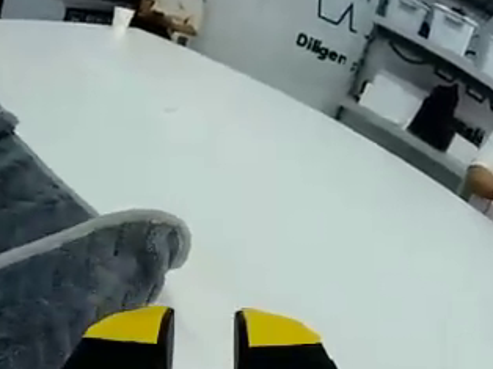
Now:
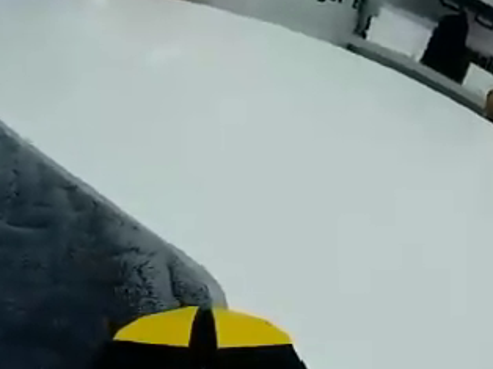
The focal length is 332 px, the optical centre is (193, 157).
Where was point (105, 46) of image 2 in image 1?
[132, 108]
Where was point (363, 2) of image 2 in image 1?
[361, 65]
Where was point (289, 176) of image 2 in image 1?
[273, 253]
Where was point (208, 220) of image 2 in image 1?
[217, 282]
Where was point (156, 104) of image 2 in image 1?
[178, 180]
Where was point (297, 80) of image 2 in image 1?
[288, 161]
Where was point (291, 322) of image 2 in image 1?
hidden
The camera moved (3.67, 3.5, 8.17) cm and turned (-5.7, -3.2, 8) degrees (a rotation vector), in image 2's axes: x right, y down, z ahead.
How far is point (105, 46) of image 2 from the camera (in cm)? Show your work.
Match in image 1: (132, 108)
Lens distortion: too large to triangulate
Estimated depth ~ 41.2 cm
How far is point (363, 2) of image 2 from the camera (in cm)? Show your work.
Match in image 1: (361, 65)
Lens distortion: too large to triangulate
Estimated depth ~ 202.7 cm
